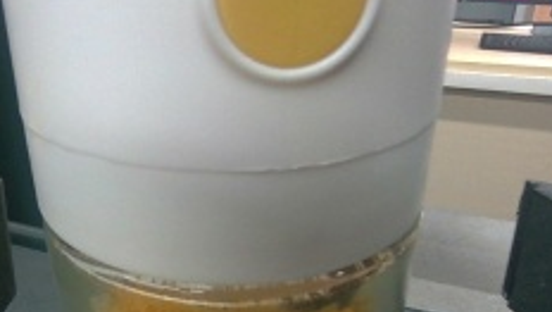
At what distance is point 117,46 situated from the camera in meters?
0.06

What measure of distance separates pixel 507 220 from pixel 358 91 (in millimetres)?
1511

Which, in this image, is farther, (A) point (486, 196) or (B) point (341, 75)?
(A) point (486, 196)

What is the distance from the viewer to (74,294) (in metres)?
0.07

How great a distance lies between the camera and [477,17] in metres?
1.68

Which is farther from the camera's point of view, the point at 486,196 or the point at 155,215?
the point at 486,196

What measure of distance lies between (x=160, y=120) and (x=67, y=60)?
1.4cm

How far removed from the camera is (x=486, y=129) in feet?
4.49

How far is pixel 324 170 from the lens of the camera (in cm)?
6.6

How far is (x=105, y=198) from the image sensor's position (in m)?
0.07

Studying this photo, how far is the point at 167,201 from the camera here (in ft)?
0.21

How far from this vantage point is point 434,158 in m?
1.43

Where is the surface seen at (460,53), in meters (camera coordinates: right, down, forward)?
(0.467, -0.262, 1.399)

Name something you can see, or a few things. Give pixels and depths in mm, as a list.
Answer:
- spice grinder [220,148]: 62 mm

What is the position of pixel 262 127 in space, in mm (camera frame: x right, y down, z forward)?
(-2, -3, 62)

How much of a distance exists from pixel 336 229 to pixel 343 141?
0.040 feet

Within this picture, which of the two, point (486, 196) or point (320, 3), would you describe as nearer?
point (320, 3)

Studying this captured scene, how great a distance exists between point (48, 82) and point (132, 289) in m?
0.03
